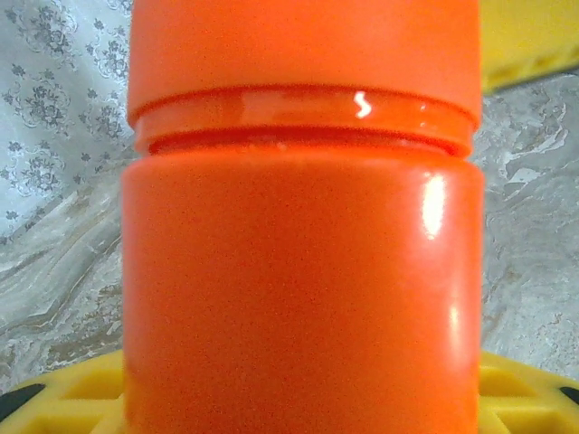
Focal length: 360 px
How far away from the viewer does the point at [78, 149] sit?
19.0 inches.
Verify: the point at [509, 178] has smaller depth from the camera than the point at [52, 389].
Nope.
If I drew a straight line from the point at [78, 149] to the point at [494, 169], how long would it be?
21.0 inches.
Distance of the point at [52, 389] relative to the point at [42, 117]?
19.0 inches.
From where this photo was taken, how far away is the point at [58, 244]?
16.5 inches.
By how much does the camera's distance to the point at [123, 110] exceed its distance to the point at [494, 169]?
4.6 inches.
